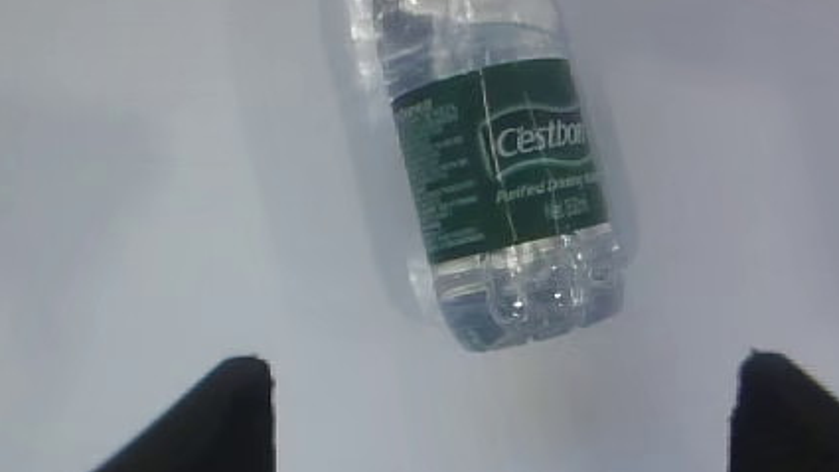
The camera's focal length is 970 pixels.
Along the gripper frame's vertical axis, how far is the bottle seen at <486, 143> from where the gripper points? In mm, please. down by 22 mm
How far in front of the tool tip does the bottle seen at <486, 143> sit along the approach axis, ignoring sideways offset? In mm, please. approx. 167 mm
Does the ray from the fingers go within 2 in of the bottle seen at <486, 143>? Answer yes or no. yes
